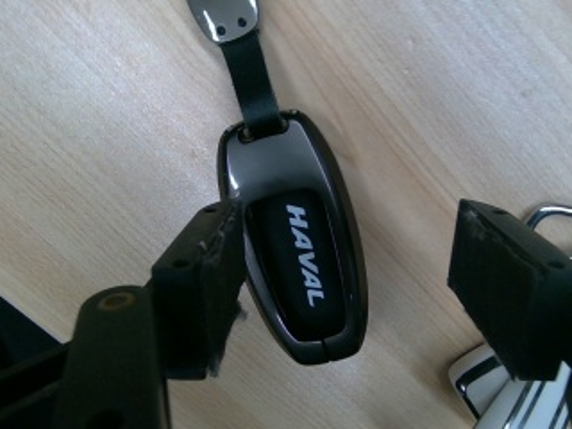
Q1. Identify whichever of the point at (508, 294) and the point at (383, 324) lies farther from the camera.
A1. the point at (383, 324)

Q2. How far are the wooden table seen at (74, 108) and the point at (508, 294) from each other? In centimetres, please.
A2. 14.1 centimeters

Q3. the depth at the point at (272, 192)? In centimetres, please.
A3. 11.8 centimeters

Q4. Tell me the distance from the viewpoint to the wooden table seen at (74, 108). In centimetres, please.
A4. 13.6 centimeters

